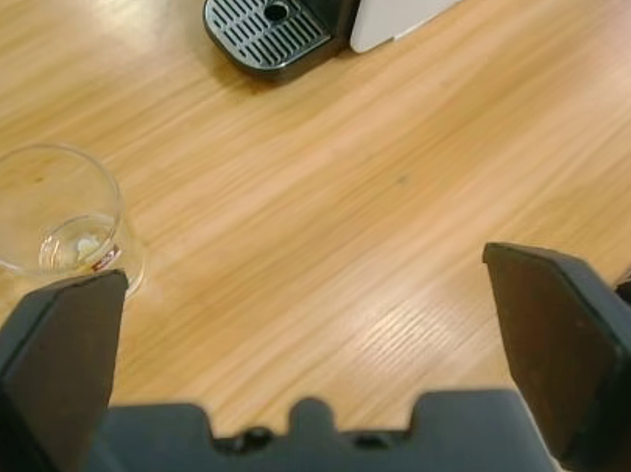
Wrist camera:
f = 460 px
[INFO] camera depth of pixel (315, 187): 35.9 centimetres
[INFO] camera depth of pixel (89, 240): 31.4 centimetres
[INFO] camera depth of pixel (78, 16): 38.2 centimetres
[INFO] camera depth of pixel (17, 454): 7.2 centimetres
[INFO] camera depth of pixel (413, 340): 32.4 centimetres
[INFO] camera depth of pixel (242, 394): 29.0 centimetres
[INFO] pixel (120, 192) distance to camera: 33.1 centimetres
